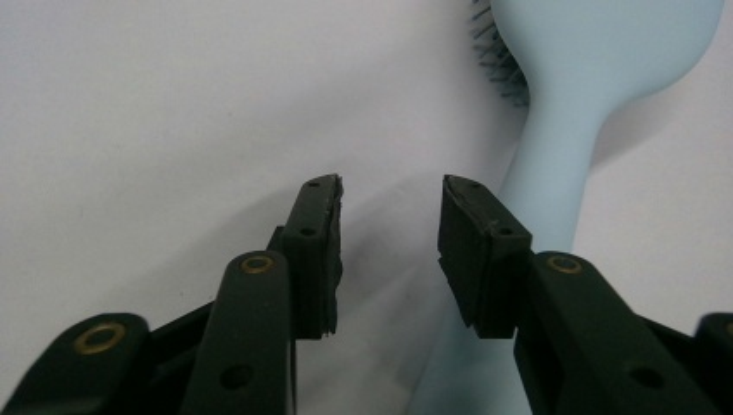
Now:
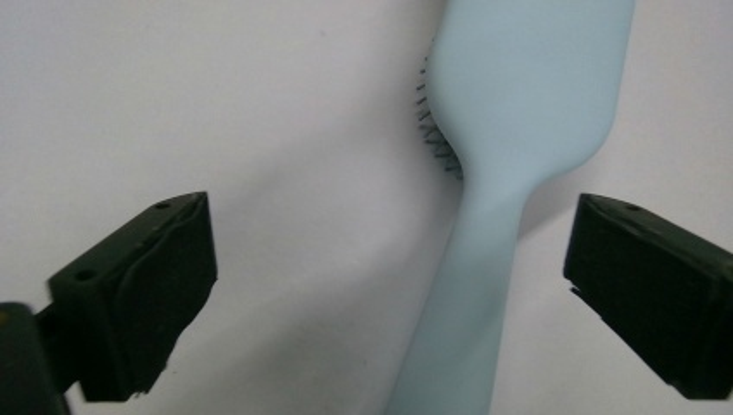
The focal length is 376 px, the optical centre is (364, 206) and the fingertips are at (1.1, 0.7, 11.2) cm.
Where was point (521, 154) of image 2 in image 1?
[600, 70]
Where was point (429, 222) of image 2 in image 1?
[485, 149]
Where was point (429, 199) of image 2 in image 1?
[484, 126]
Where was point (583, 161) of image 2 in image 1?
[670, 83]
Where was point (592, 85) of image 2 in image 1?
out of view
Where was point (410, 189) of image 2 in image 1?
[463, 115]
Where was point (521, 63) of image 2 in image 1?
out of view
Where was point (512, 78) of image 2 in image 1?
out of view
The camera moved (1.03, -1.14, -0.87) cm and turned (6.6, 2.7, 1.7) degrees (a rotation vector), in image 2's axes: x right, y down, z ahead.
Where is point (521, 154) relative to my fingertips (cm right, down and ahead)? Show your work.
Same point in image 1: (600, 70)
Lens distortion: small
Without the rotation = (600, 70) rotated by (-6.6, -2.7, -1.7) degrees = (565, 114)
Parallax in x = 565 - 521 = 44 px
Pixels from centre = 565 - 364 = 201 px
Depth = (focal length * move right - pixels from centre * move ahead) / parallax = (376 * 1.03 - 201 * (-0.87)) / 44 = (387.28 - (-174.87)) / 44 = 562.15 / 44 = 12.8 cm
Right of the camera = (x - centre x) * depth / focal length = (521 - 364) * 12.8 / 376 = 5.3 cm
Down from the camera = (y - centre y) * depth / focal length = (154 - 206) * 12.8 / 376 = -1.8 cm
Offset = (right, down, depth) - fingertips = (5.3, -1.8, 12.8) - (1.1, 0.7, 11.2) = (4.2, -2.5, 1.6) cm
Between the fingers? no
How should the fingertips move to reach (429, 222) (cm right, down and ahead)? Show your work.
Same point in image 1: (485, 149)
Lens distortion: small
Without the rotation = (485, 149) rotated by (-6.6, -2.7, -1.7) degrees = (463, 190)
Parallax in x = 463 - 429 = 34 px
Pixels from centre = 463 - 364 = 99 px
Depth = (focal length * move right - pixels from centre * move ahead) / parallax = (376 * 1.03 - 99 * (-0.87)) / 34 = (387.28 - (-86.13)) / 34 = 473.41 / 34 = 13.9 cm
Right of the camera = (x - centre x) * depth / focal length = (429 - 364) * 13.9 / 376 = 2.4 cm
Down from the camera = (y - centre y) * depth / focal length = (222 - 206) * 13.9 / 376 = 0.6 cm
Offset = (right, down, depth) - fingertips = (2.4, 0.6, 13.9) - (1.1, 0.7, 11.2) = (1.3, -0.1, 2.7) cm
Between the fingers? no
